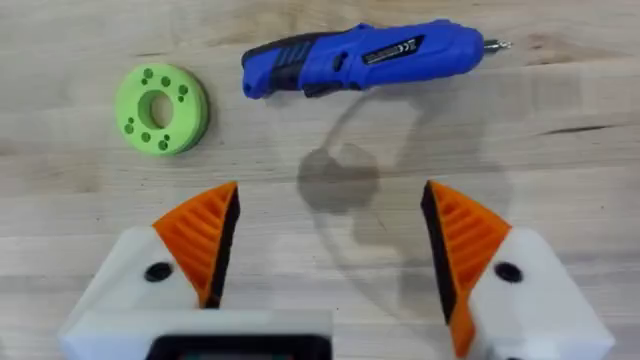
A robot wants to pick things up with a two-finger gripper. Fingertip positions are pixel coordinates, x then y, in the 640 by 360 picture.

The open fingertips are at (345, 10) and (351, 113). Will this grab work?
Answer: Yes

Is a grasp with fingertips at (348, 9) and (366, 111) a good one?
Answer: Yes

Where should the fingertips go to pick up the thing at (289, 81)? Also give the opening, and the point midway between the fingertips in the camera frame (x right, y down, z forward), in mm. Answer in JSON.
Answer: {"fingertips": [[349, 15], [361, 106]], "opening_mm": 78, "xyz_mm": [27, -99, 320]}

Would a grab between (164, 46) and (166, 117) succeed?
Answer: Yes

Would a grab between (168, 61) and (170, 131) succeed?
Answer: No

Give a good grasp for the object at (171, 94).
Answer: [[165, 109], [168, 55]]

